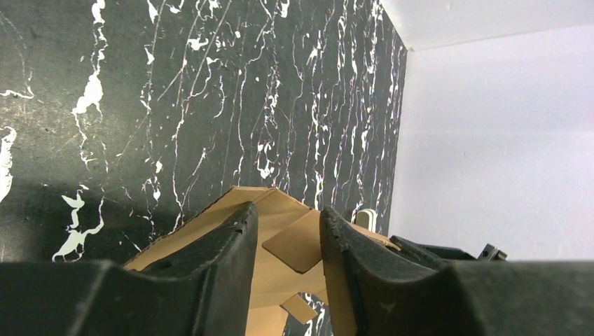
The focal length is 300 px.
depth from camera for point 184,161
A) 12 cm
B) 26 cm
Answer: B
If you measured straight from point 184,161 to point 209,120 with a ruler, what would you get?
A) 8 cm
B) 5 cm
Answer: B
Point 552,42 closer than 200 cm to the lens?
A) Yes
B) No
Answer: A
Camera distance of point 209,120?
A) 46 cm
B) 17 cm
C) 10 cm
D) 28 cm
Answer: D
